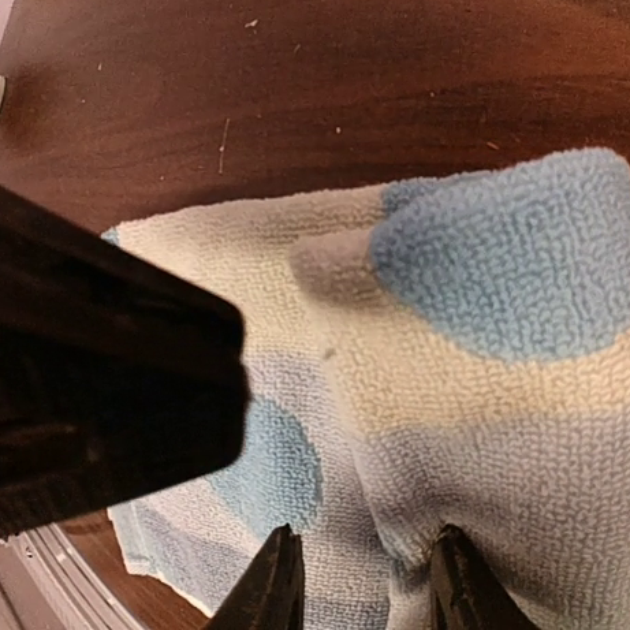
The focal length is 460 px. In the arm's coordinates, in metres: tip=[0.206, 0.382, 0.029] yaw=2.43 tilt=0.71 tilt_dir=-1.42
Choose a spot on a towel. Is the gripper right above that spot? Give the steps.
Towel: at (454, 355)
Spot straight below the gripper: (376, 540)
Gap right in the picture ≈ 0.025 m
Gap up in the picture ≈ 0.045 m
Picture right, in the arm's axes = (cos(yaw), sin(yaw)) = (cos(2.43), sin(2.43)) = (-0.757, 0.653)
Picture up, in the arm's axes = (-sin(yaw), cos(yaw)) = (-0.653, -0.757)
Move = gap right · picture right + gap up · picture up = 0.025 · (-0.757, 0.653) + 0.045 · (-0.653, -0.757) = (-0.048, -0.018) m
New position = tip + move = (0.206, 0.382) + (-0.048, -0.018) = (0.158, 0.364) m
Length of the move = √((-0.048)² + (-0.018)²) = 0.051 m
Lined up (within 0.02 m)? 0.051 ≥ 0.02, so no
